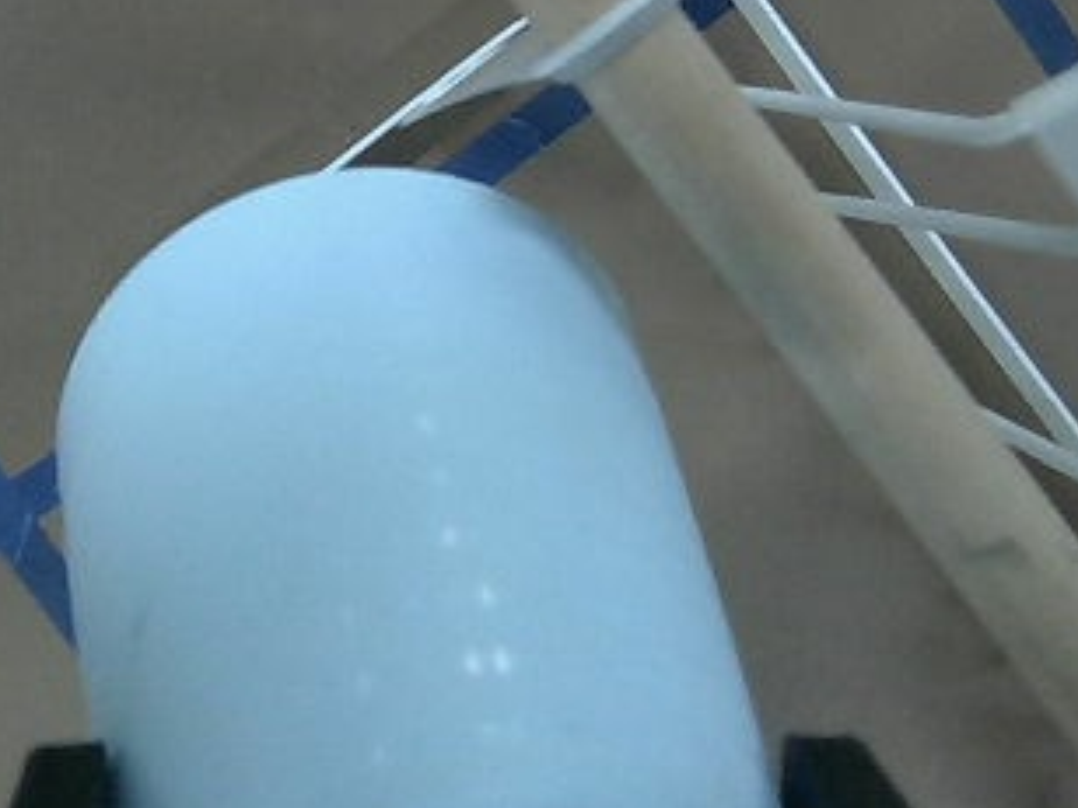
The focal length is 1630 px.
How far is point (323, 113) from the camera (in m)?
0.38
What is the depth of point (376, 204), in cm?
17.5
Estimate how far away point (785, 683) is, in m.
0.39
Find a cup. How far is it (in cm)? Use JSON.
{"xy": [386, 585], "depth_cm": 14.3}
